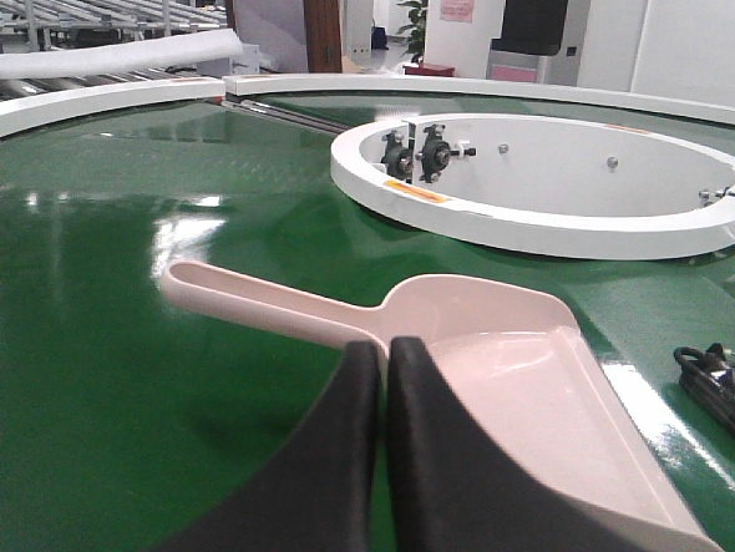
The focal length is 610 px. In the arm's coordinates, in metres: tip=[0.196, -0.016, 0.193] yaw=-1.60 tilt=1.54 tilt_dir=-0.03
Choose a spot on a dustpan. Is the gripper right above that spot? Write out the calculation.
Dustpan: at (523, 379)
Going straight down, the gripper lands: below the picture
Error right in the picture ≈ 0.109 m
Error up in the picture ≈ 0.243 m
Picture right, in the arm's axes = (cos(yaw), sin(yaw)) = (cos(-1.60), sin(-1.60)) = (-0.029, -1.000)
Picture up, in the arm's axes = (-sin(yaw), cos(yaw)) = (1.000, -0.029)
Move = error right * picture right + error up * picture up = 0.109 * (-0.029, -1.000) + 0.243 * (1.000, -0.029) = (0.240, -0.116) m
Target = tip + move = (0.196, -0.016) + (0.240, -0.116) = (0.436, -0.132) m
Length of the move = sqrt(0.240^2 + (-0.116)^2) = 0.267 m
Lined up (within 0.02 m)? 0.267 >= 0.02, so no
